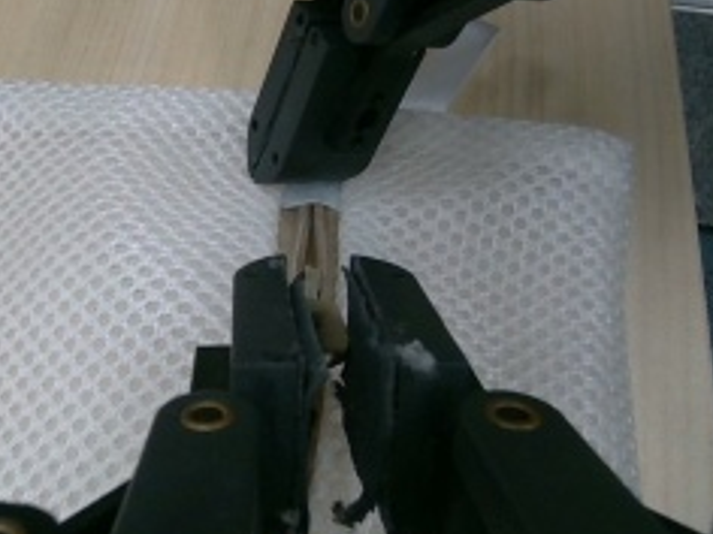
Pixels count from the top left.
The actual distance between pixel (110, 206) and pixel (711, 182) is close to 95.0 centimeters.
Measured from the camera, pixel (472, 137) is 15.6 centimeters away.
The direct distance between pixel (354, 64) and pixel (403, 484) works out to 7.9 centimeters.
Comparing pixel (403, 484) with pixel (354, 64), the object at greater depth is pixel (354, 64).
